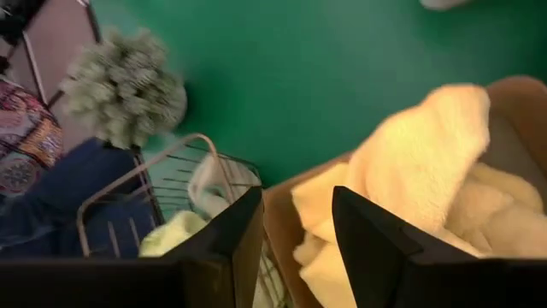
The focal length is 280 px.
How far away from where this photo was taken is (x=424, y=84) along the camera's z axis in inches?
11.20

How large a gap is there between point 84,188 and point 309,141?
0.593m

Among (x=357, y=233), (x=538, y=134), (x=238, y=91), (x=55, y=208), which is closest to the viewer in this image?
(x=357, y=233)

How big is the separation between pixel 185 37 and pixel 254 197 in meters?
0.422

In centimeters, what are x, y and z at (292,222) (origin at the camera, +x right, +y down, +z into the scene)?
(2.1, 7.1, 28.8)

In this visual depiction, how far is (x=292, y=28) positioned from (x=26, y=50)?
9.798ft

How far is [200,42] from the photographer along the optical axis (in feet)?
1.386

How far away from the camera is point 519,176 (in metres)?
0.245

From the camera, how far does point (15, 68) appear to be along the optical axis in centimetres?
239.4

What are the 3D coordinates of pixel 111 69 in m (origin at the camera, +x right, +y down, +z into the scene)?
(-0.187, -0.097, 0.318)

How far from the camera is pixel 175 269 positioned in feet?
0.111

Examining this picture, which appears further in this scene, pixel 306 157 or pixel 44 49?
pixel 44 49

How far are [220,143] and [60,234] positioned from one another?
21.02 inches

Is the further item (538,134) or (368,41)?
(368,41)

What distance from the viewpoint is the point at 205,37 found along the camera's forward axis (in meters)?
0.418

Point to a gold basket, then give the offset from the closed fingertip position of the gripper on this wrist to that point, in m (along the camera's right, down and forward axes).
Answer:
(223, 168), offset (-0.064, -0.003, 0.195)

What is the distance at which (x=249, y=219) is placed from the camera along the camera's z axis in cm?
7.4

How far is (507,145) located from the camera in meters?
0.250
